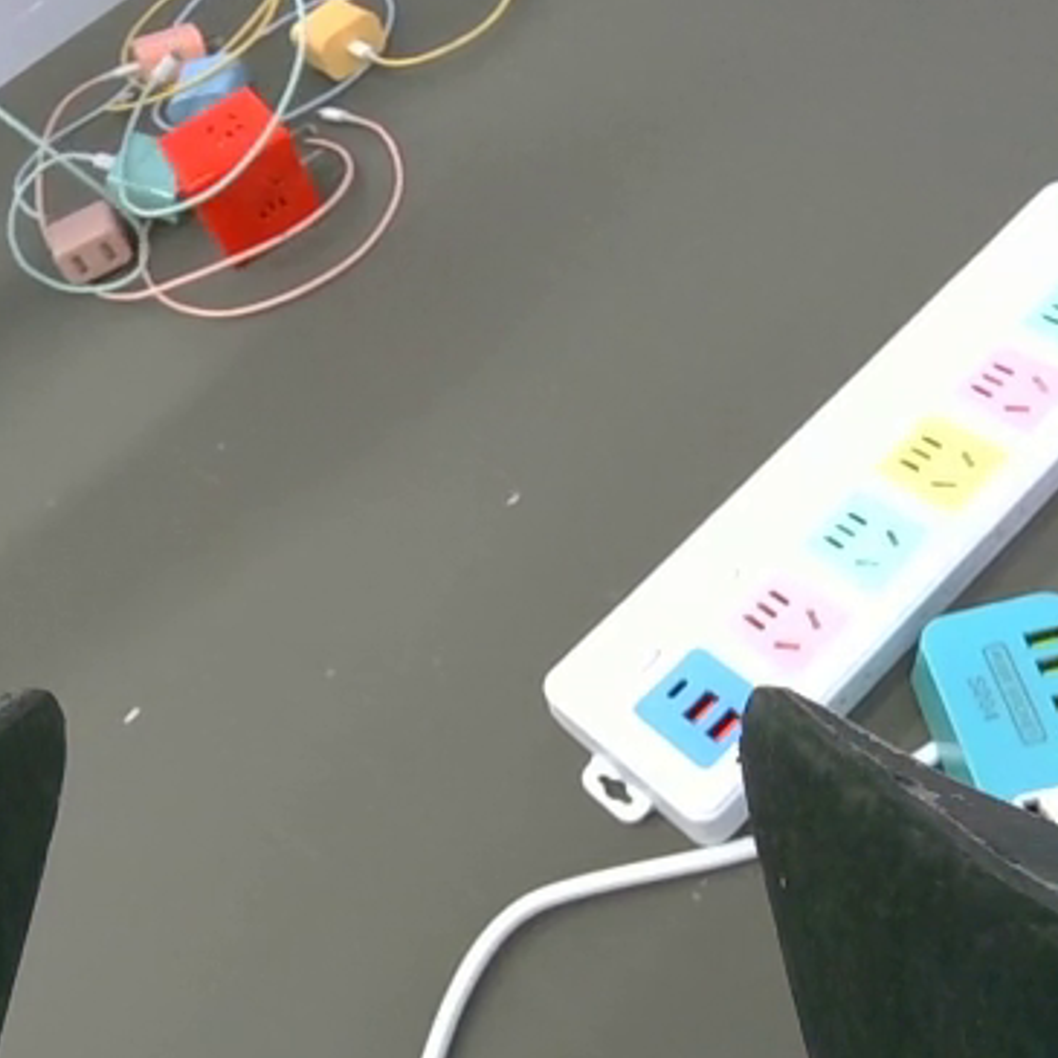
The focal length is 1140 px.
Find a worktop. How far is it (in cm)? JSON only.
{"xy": [372, 586], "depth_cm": 48.2}
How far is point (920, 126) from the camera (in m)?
0.535
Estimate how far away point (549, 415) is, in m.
0.505
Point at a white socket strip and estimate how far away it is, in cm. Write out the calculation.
Location: (894, 517)
Edge pixels: (814, 415), (980, 572)
Apparent size = sqrt((980 - 814)^2 + (572 - 415)^2) = 228 px
Real size ≈ 8.3 cm
Distance from the camera = focal length * real size / apparent size = 1140 * 8.3 / 228 = 41.5 cm
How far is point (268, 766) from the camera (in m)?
0.450
